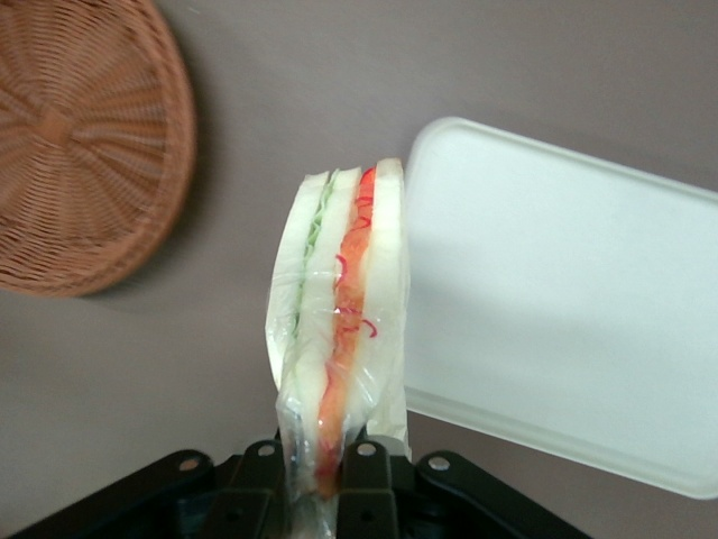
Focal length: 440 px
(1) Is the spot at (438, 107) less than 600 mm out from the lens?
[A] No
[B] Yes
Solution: [B]
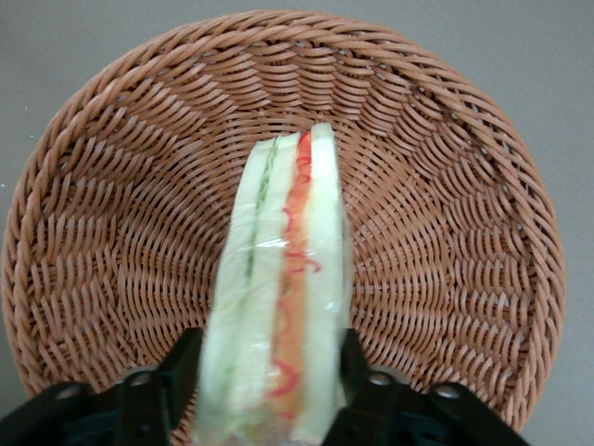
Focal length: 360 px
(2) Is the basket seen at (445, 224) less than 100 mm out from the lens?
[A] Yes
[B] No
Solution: [B]
